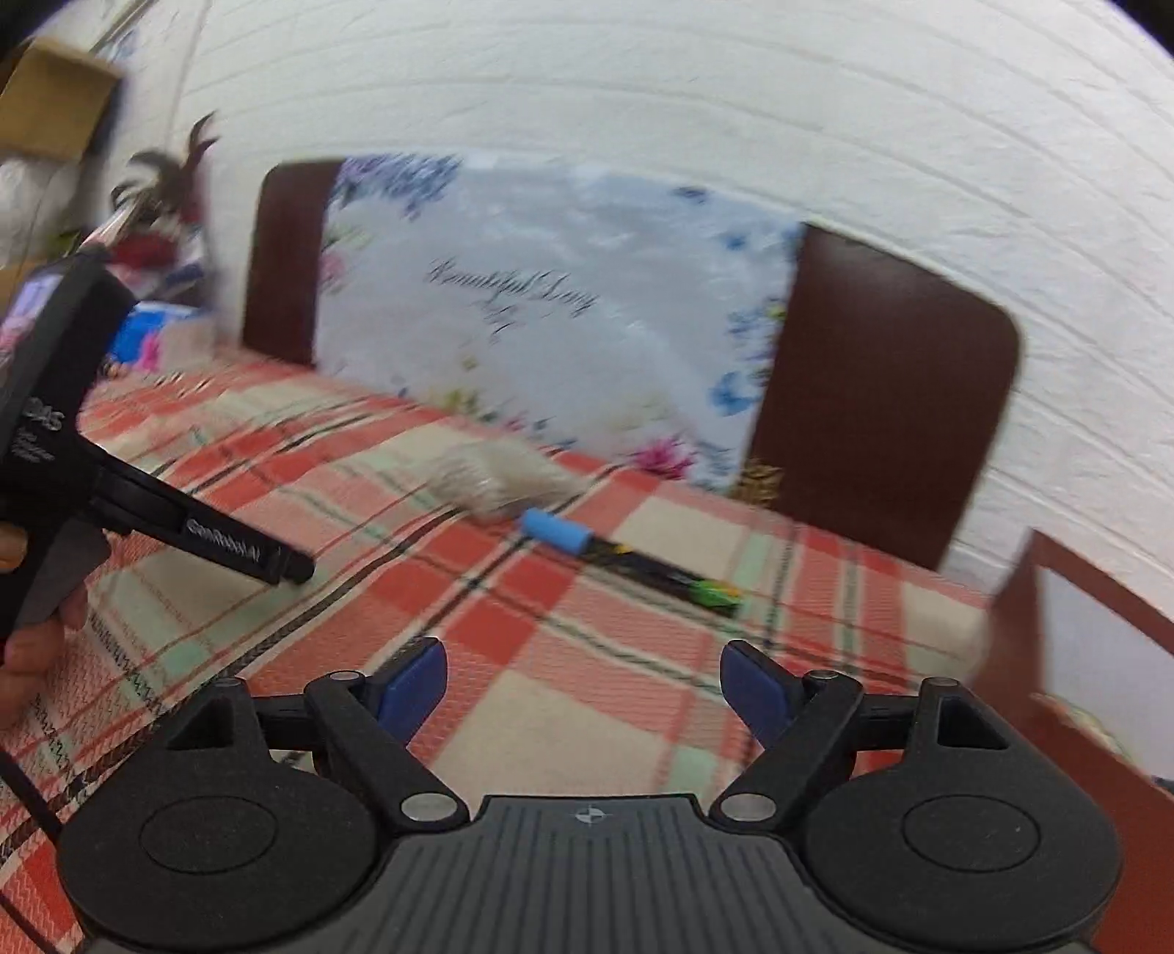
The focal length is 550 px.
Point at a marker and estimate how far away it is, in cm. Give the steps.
Location: (624, 558)
Opposite edges: (519, 518), (740, 606)
Span in the image = sqrt((740 - 519)**2 + (606 - 518)**2) = 238 px
Physical span ~ 13.9 cm
Depth = focal length * physical span / span in the image = 550 * 13.9 / 238 = 32.1 cm
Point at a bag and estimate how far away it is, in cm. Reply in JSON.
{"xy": [507, 478], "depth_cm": 32.0}
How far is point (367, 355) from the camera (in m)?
0.522
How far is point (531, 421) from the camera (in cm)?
48.9
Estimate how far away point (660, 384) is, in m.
0.441
